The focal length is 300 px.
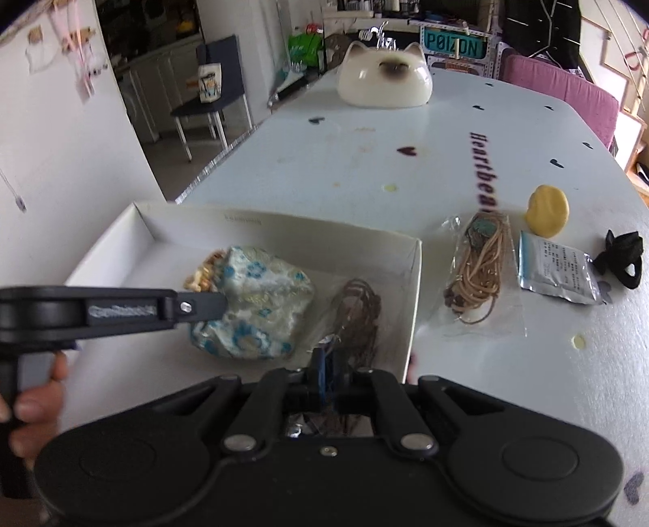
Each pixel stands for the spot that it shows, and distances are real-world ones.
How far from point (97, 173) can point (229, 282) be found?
1.171 m

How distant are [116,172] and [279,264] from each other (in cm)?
122.7

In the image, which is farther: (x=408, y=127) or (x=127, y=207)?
(x=127, y=207)

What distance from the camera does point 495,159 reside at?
1.142ft

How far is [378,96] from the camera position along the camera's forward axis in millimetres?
443

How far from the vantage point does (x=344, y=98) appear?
18.83 inches

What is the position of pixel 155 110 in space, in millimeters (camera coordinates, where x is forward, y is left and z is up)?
(2017, 1547, 1516)

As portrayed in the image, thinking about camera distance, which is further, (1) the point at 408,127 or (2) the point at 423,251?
(1) the point at 408,127

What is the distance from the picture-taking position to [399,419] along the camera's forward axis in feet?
0.209

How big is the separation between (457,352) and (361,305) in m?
0.076

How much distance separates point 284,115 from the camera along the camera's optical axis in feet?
1.537

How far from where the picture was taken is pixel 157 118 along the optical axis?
2097mm

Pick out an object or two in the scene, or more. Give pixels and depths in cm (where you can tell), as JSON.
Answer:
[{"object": "silver sachet", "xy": [557, 271], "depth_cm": 22.5}, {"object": "white cat-shaped dish", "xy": [385, 79], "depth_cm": 41.7}, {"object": "box", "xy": [409, 291]}, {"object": "yellow sponge", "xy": [548, 210], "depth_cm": 23.0}, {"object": "black hair tie", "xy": [621, 258]}, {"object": "pale blue table", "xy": [365, 162], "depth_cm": 34.8}]

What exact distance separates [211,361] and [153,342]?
0.194 feet

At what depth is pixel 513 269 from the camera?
22.9cm

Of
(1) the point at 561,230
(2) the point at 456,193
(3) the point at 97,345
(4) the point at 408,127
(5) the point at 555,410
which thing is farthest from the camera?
(4) the point at 408,127

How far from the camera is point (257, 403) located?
7.0 cm

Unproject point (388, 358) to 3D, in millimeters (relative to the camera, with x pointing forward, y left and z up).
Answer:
(179, -35, -47)
